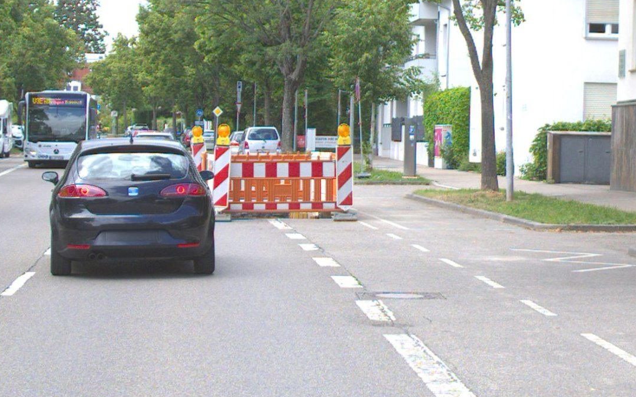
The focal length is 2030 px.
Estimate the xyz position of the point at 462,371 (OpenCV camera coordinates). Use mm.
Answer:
(938, 1117, 13157)

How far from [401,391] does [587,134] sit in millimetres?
42354

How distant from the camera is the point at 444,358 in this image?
13865 millimetres

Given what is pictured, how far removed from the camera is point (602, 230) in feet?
103

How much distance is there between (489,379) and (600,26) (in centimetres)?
4922

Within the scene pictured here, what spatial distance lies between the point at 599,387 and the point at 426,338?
9.70ft

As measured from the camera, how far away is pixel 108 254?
1995 cm

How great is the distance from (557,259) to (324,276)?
13.5ft

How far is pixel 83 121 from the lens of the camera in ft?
261

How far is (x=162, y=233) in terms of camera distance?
20188 mm

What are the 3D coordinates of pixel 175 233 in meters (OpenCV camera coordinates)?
(-1.42, 0.34, 20.21)

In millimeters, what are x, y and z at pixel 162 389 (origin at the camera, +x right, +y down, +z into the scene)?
(-927, 1124, 12035)

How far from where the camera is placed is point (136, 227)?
20197mm

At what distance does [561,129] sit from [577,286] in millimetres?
38305

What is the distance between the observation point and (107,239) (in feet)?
66.3

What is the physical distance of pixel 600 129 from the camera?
2293 inches

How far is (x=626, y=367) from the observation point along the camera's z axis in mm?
13458

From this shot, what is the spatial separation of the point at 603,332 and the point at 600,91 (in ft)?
151
